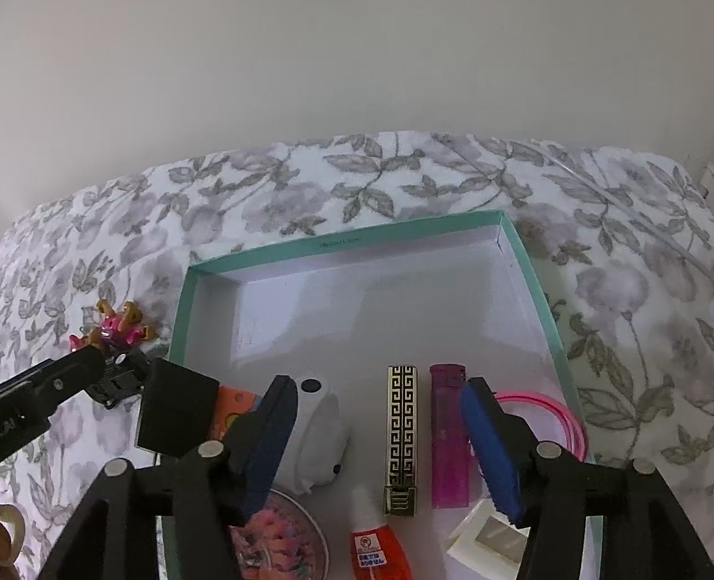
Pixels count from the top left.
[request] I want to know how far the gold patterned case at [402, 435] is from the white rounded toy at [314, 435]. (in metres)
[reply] 0.043 m
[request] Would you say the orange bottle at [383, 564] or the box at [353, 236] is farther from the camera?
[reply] The box
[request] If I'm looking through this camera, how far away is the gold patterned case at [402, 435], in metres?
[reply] 0.157 m
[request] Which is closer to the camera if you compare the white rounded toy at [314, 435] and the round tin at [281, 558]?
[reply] The round tin
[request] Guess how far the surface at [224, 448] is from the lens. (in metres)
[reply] 0.072 m
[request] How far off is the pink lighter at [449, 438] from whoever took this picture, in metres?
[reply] 0.161 m
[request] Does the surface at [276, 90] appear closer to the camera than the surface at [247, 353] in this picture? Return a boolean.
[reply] False
